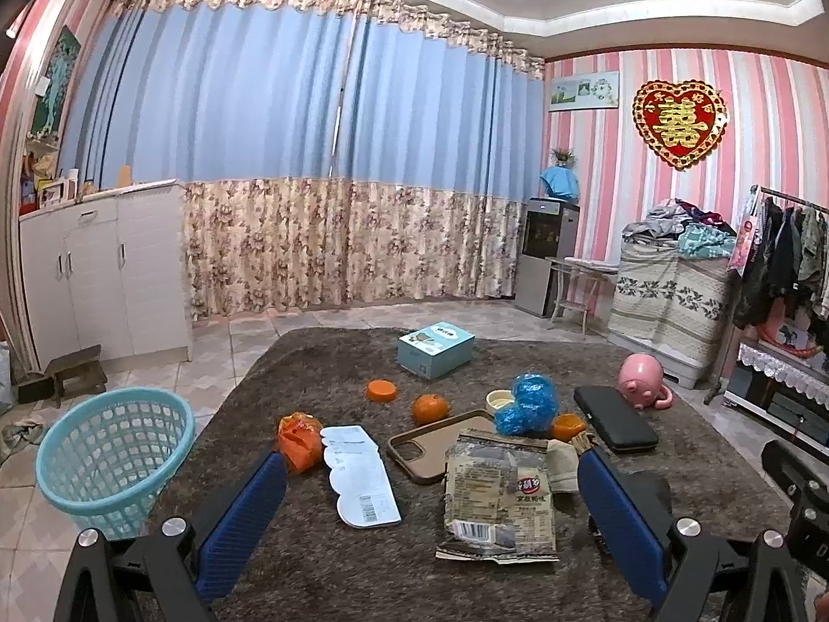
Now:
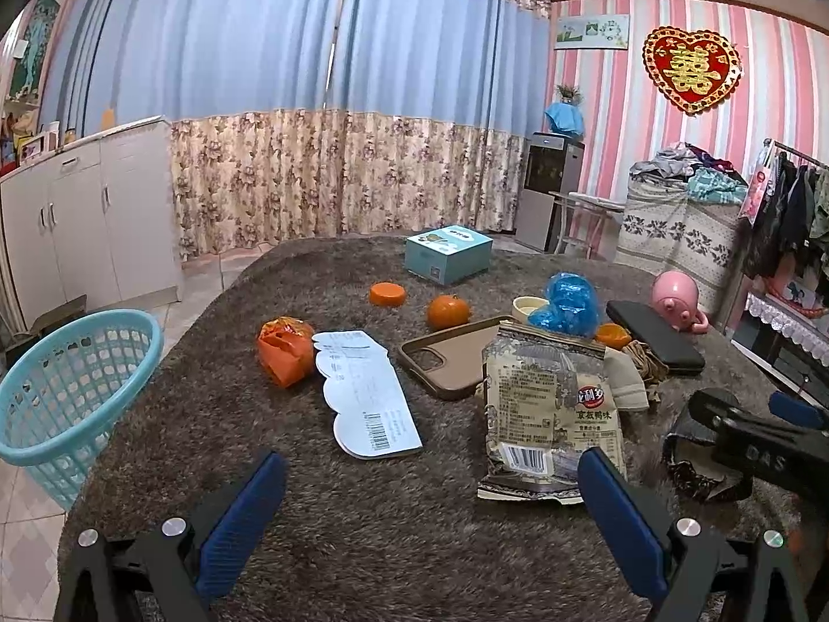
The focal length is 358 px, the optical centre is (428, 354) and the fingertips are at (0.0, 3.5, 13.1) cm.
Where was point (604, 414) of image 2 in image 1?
[540, 498]
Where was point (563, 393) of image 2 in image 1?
[506, 483]
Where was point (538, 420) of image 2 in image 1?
[485, 503]
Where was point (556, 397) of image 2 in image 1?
[500, 486]
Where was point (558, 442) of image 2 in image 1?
[501, 519]
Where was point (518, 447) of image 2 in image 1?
[468, 523]
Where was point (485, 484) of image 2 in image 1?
[442, 548]
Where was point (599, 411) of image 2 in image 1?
[535, 496]
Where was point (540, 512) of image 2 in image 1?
[483, 568]
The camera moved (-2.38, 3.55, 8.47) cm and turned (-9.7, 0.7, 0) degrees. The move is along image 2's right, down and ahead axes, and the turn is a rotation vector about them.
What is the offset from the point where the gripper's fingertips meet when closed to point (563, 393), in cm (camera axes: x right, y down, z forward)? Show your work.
Same point in image 1: (506, 483)
Lens distortion: small
Corrected for the turn = (506, 483) rotated by (9.7, -0.7, 0) degrees = (498, 418)
Shift in x = 498 − 563 = -65 px
Pixels from centre = 498 − 428 = 70 px
Depth = (focal length × move right − pixels from centre × move ahead) ÷ shift = (358 × (-2.38) − 70 × 8.47) ÷ (-65) = (-852.04 − 592.9) ÷ (-65) = -1444.94 ÷ (-65) = 22.2 cm
Right of the camera ≈ 8.9 cm
Down from the camera ≈ 2.6 cm
Offset = (right, down, depth) − fingertips = (8.9, 2.6, 22.2) − (0.0, 3.5, 13.1) = (8.9, -0.9, 9.1) cm
Is that point where the fingertips would close? no
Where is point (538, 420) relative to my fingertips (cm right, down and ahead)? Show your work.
Same point in image 1: (485, 503)
Lens distortion: small
Corrected for the turn = (485, 503) rotated by (9.7, -0.7, 0) degrees = (478, 436)
Shift in x = 478 − 538 = -60 px
Pixels from centre = 478 − 428 = 50 px
Depth = (focal length × move right − pixels from centre × move ahead) ÷ shift = (358 × (-2.38) − 50 × 8.47) ÷ (-60) = (-852.04 − 423.5) ÷ (-60) = -1275.54 ÷ (-60) = 21.3 cm
Right of the camera ≈ 6.9 cm
Down from the camera ≈ 4.1 cm
Offset = (right, down, depth) − fingertips = (6.9, 4.1, 21.3) − (0.0, 3.5, 13.1) = (6.9, 0.6, 8.2) cm
Is that point where the fingertips would close? no
